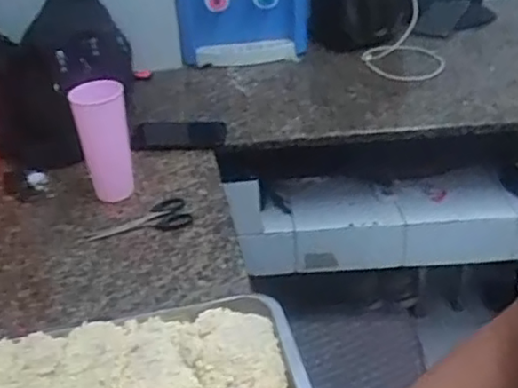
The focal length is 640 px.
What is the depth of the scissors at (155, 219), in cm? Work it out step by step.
Opposite edges: (85, 240), (185, 207)
Actual span parallel to the image plane ≈ 14.8 cm
Span in the image = √((185 - 85)² + (240 - 207)²) = 105 px
Distance = focal length · actual span / span in the image = 640 · 14.8 / 105 = 90.2 cm
